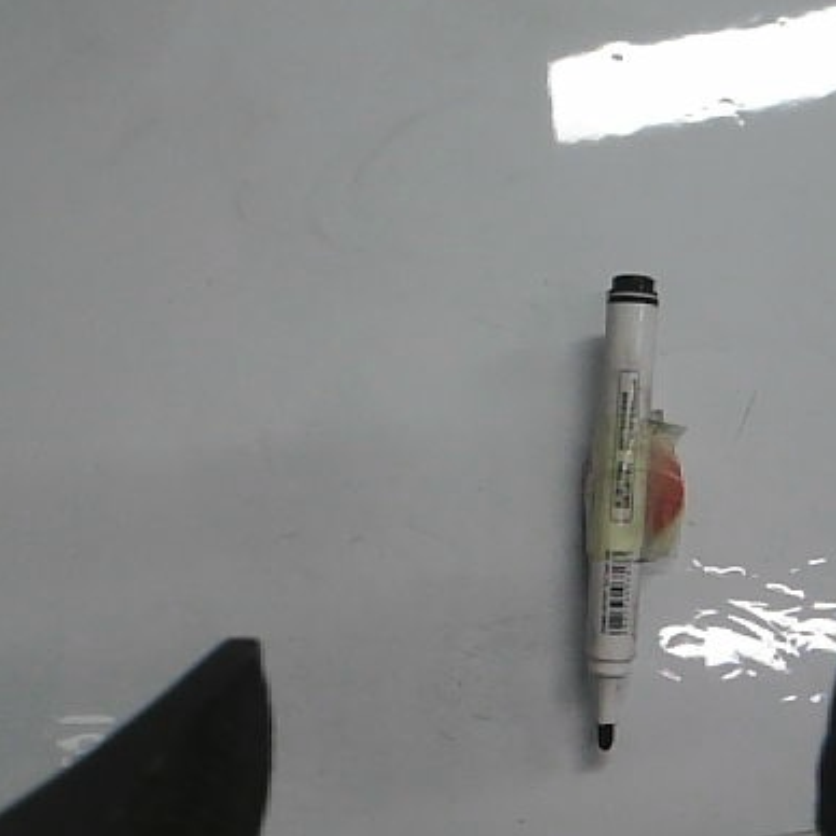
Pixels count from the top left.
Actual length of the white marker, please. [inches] 5.4 inches
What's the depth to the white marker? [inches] 12.1 inches
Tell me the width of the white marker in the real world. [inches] 0.7 inches
